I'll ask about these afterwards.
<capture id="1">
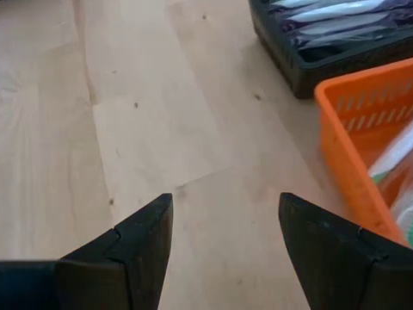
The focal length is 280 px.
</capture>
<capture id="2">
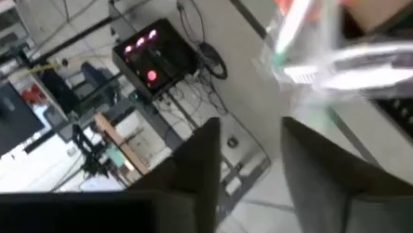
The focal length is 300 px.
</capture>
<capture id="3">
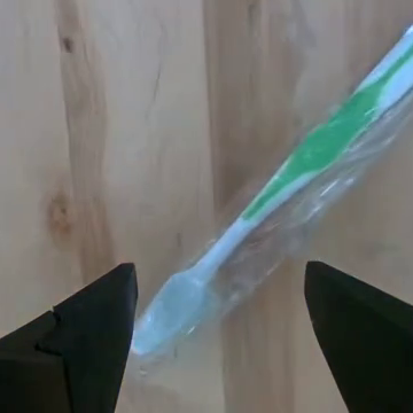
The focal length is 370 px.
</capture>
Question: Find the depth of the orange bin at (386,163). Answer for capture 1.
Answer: 6.0 inches

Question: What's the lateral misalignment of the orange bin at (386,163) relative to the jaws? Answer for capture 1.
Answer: 3.7 inches to the right

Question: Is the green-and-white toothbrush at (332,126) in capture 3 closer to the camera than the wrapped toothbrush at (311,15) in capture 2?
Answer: yes

